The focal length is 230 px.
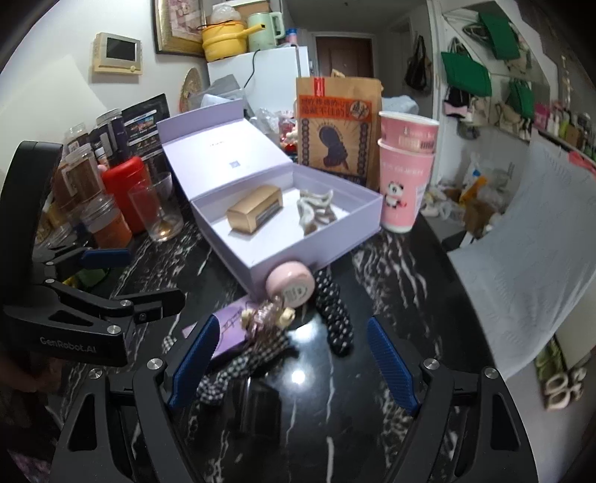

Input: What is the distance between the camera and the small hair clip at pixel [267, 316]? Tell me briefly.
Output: Estimated at 0.189 m.
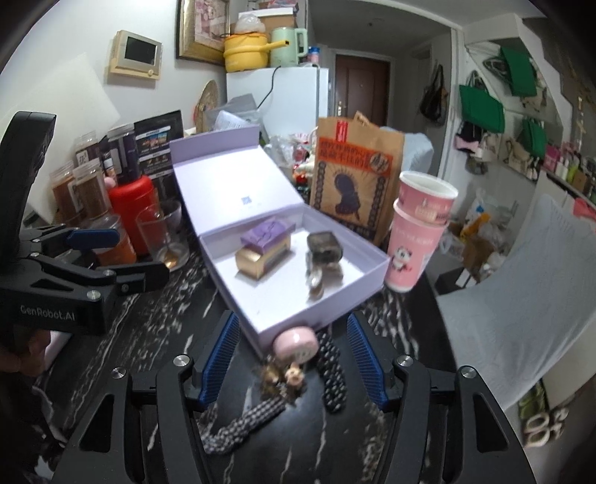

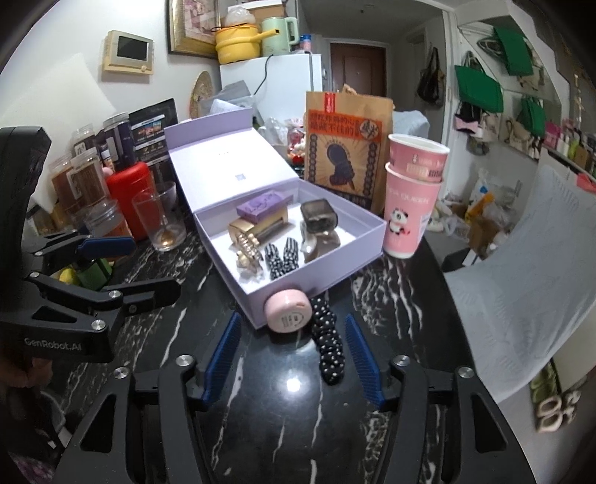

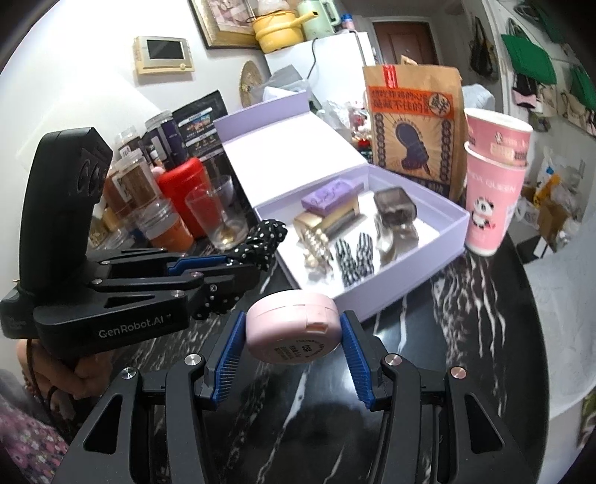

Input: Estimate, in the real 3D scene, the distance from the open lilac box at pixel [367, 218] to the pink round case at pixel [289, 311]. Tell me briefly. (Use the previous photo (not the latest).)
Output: About 0.199 m apart.
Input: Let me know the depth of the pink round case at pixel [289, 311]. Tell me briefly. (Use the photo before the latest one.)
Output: Around 0.221 m.
